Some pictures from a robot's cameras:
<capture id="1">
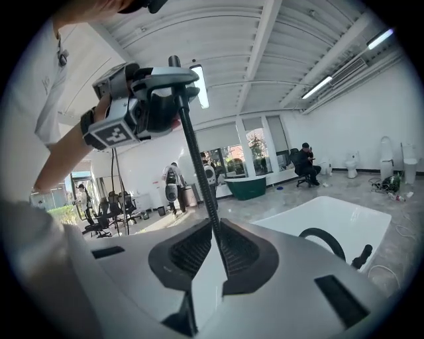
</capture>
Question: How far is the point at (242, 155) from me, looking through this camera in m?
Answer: Roughly 3.52 meters from the viewpoint.

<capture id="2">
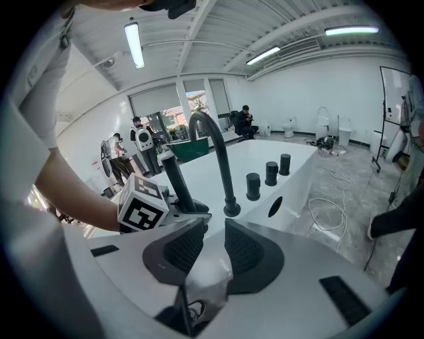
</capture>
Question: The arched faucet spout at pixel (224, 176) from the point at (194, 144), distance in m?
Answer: Around 2.73 meters, point to point.

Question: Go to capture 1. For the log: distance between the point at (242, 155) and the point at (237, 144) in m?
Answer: Best guess: 0.44 meters.

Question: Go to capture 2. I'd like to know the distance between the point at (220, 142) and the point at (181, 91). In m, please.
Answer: Best guess: 3.76 meters.

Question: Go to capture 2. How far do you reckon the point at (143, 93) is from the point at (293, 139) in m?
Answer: Approximately 4.89 meters.

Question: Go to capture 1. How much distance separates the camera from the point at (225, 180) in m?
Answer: It's 3.03 meters away.

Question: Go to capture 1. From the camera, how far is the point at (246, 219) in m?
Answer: Estimated at 1.84 meters.

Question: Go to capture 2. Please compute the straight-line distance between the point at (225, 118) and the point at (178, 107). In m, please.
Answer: Estimated: 1.92 meters.

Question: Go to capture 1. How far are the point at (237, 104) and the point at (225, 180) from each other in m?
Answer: Best guess: 2.40 meters.

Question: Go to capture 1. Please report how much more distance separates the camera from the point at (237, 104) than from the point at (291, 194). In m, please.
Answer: The point at (237, 104) is 0.48 meters farther back.

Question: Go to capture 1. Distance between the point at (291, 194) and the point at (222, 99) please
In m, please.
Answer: 3.16 meters or so.

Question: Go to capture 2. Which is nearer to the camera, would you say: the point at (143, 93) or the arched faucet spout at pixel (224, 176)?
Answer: The arched faucet spout at pixel (224, 176) is in front.

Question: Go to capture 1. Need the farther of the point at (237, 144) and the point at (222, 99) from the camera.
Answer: The point at (237, 144), I'd say.

